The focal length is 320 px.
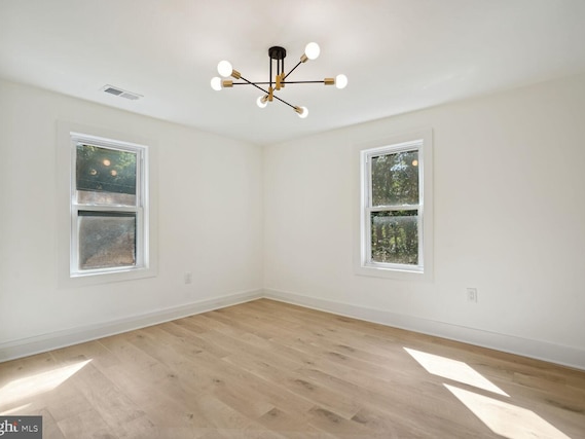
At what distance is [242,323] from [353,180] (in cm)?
225

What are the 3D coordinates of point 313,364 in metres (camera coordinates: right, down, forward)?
(0.18, 1.23, 2.69)

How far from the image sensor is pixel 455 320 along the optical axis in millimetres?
3245

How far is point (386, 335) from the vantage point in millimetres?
3370

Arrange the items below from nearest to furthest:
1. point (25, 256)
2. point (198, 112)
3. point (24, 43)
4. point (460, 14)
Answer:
point (460, 14), point (24, 43), point (25, 256), point (198, 112)

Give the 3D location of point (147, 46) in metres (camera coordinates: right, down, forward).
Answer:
(-1.04, -1.25, 2.32)

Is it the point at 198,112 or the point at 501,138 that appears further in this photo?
the point at 198,112

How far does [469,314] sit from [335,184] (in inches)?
85.8

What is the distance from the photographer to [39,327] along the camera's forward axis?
3041 millimetres

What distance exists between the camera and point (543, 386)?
2.30m

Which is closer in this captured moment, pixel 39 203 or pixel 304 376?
pixel 304 376

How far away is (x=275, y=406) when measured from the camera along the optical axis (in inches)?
82.2

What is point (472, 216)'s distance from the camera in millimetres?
3174

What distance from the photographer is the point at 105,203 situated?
3567mm

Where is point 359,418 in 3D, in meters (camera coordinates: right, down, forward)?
(0.41, 1.22, 1.94)

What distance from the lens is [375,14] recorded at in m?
1.95

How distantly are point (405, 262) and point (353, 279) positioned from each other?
2.32ft

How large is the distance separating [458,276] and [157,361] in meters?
2.99

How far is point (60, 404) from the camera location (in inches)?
84.1

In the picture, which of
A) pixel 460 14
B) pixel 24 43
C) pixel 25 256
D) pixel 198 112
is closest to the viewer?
pixel 460 14

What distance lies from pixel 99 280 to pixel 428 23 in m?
3.76

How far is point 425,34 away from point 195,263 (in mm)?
3596

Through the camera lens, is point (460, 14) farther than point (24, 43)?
No
